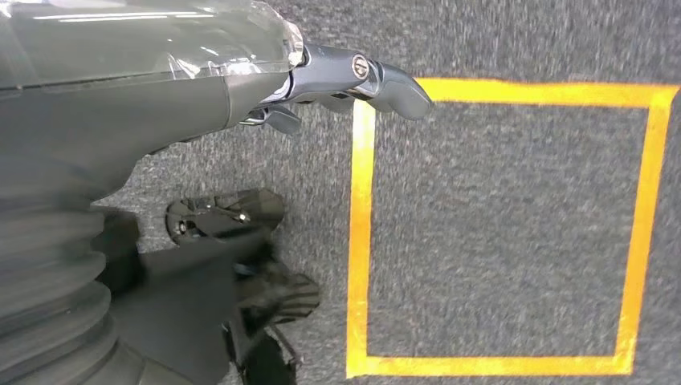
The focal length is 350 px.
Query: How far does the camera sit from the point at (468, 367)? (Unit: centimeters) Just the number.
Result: 41.8
